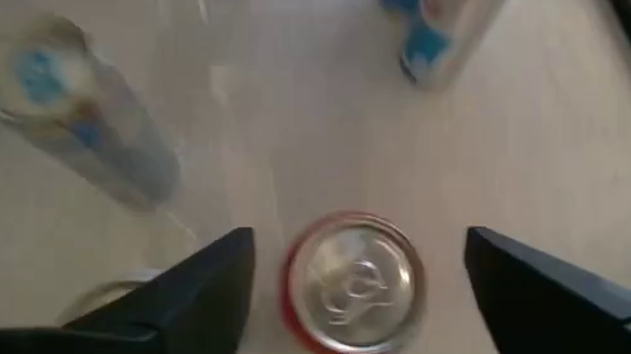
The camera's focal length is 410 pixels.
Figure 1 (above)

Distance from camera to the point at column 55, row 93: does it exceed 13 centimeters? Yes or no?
Yes

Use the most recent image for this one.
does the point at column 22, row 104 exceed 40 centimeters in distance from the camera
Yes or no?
No

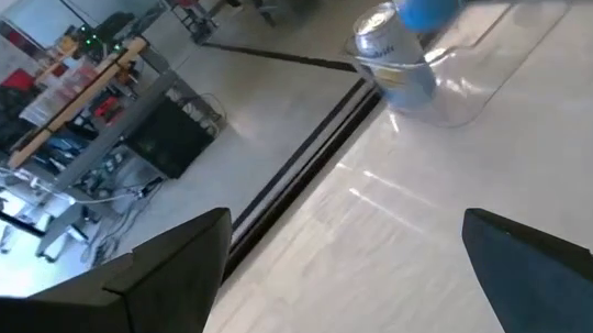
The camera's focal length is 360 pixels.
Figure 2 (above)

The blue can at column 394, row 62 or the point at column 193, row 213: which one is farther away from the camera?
The point at column 193, row 213

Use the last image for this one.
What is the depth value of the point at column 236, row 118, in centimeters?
297.1 centimeters

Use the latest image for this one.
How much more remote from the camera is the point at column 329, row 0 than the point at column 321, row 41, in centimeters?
50.9 centimeters

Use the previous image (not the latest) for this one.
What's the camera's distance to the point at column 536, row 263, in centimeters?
8.0 centimeters

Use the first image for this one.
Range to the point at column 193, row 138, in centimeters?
30.9 centimeters

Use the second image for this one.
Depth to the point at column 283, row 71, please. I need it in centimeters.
300.7 centimeters

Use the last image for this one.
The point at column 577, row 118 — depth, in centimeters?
32.2 centimeters

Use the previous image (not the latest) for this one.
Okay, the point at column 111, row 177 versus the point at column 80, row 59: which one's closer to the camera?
The point at column 80, row 59

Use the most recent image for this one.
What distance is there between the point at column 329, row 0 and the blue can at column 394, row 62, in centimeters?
344.1 centimeters

